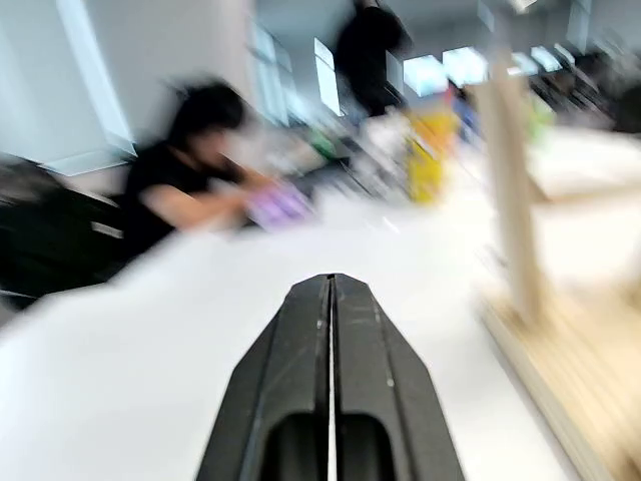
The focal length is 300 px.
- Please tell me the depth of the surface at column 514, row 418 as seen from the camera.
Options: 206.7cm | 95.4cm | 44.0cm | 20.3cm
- 20.3cm
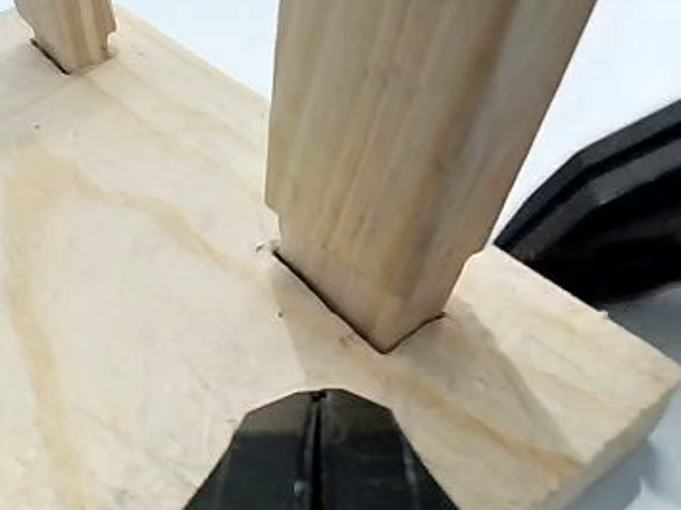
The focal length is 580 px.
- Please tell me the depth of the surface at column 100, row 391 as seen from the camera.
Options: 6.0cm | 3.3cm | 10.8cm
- 10.8cm
